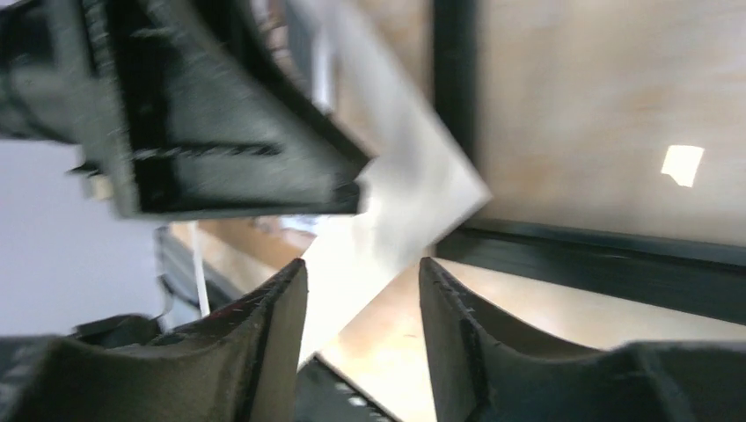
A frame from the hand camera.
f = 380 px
- side offset the thin white strip located at (426, 189): right 3.3 centimeters
- the thin white strip located at (426, 189) depth value: 20.6 centimeters
